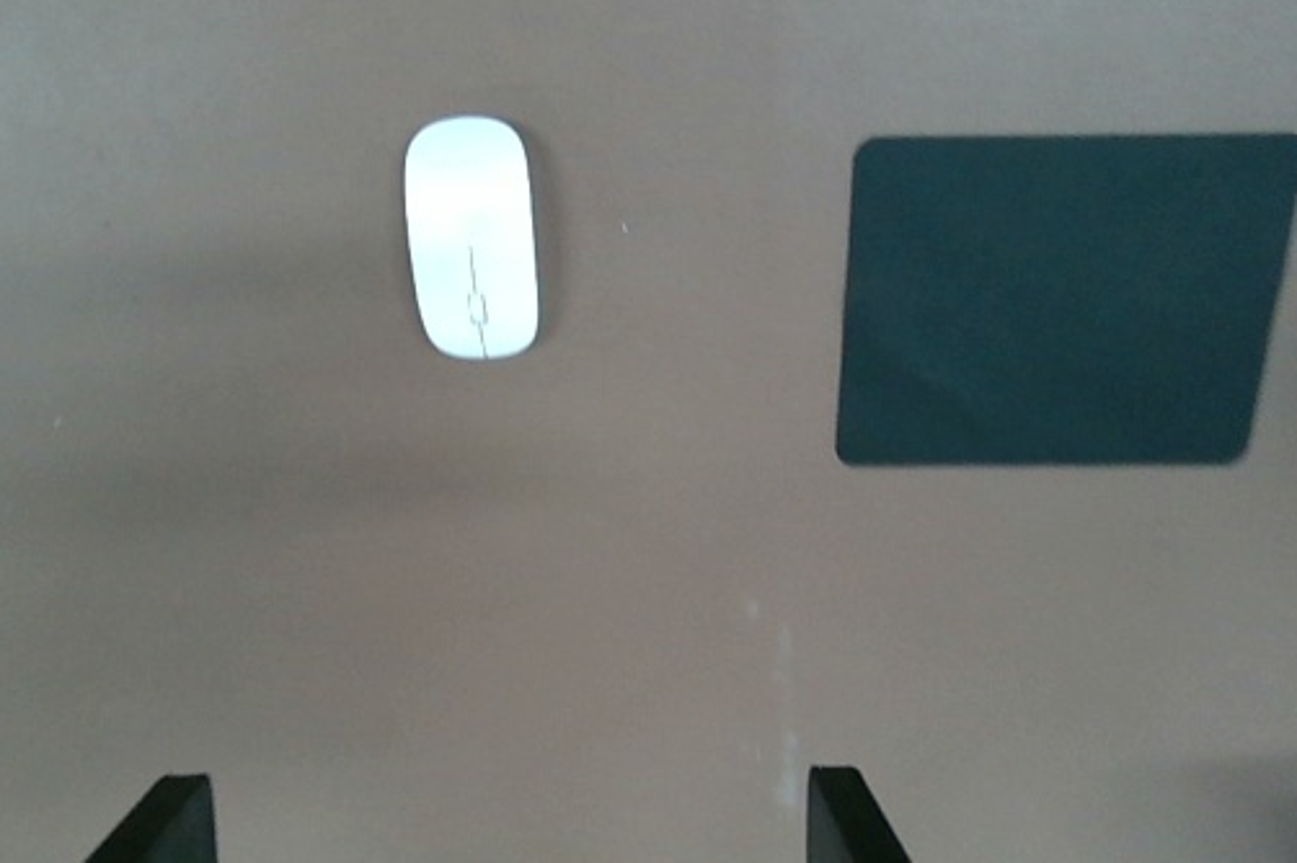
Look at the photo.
The white mouse seen at (x=463, y=164) — how wide is it in reality?

60 mm

Let me know the length of the white mouse seen at (x=463, y=164).

114 mm

